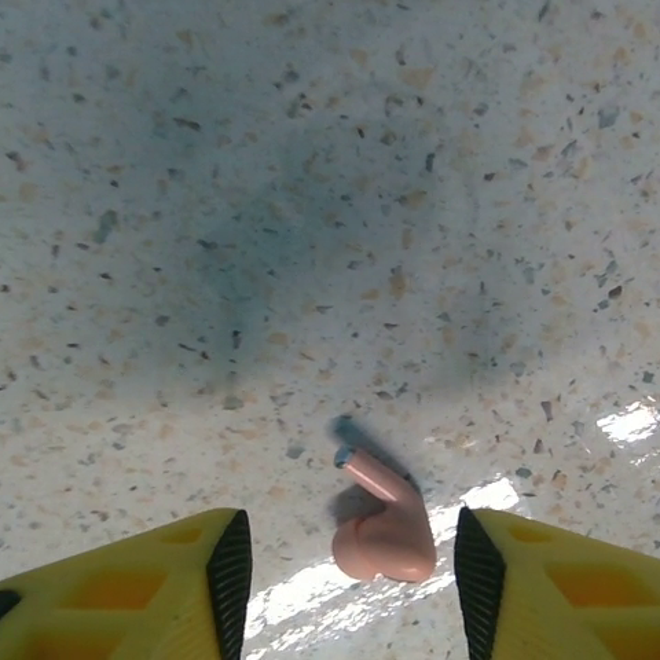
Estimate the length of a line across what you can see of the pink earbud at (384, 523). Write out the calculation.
True size ≈ 2.2 cm
Edge pixels: (384, 573), (386, 467)
Apparent size = √((386 − 384)² + (573 − 467)²) = 106 px
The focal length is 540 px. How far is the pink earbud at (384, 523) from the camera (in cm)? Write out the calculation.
Depth = focal length × true size / apparent size = 540 × 2.2 / 106 = 11.2 cm
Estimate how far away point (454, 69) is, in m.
0.098
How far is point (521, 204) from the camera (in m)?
0.104
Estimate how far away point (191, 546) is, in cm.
7.4
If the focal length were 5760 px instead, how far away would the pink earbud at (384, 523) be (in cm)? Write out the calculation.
Depth = focal length × true size / apparent size = 5760 × 2.2 / 106 = 119.5 cm
